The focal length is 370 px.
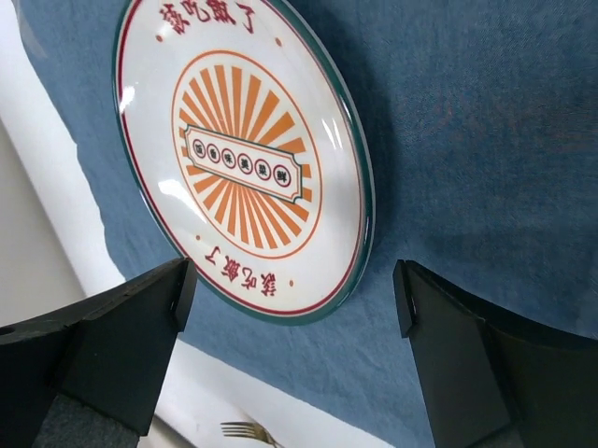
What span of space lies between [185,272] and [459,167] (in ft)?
0.367

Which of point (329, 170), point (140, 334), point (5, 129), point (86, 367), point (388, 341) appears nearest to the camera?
point (86, 367)

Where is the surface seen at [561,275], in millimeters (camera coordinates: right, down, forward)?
(87, 19, 124)

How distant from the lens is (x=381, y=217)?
0.537 ft

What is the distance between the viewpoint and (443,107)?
0.128m

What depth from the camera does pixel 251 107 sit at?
18.9cm

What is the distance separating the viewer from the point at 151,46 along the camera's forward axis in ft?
0.691

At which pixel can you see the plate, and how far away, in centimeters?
(243, 159), 21.0 centimeters

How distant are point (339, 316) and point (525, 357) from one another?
5.92 inches

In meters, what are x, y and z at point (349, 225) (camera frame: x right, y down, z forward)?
(0.020, 0.002, 0.169)

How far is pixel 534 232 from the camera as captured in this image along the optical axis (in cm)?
12.4

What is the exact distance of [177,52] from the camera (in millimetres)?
204

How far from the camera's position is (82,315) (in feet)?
0.287

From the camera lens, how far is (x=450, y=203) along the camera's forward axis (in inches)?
5.53

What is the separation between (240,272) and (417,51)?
0.585ft

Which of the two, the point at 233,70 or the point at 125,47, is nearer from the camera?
the point at 233,70

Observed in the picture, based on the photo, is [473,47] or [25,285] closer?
[473,47]

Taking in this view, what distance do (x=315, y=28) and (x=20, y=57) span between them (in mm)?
415
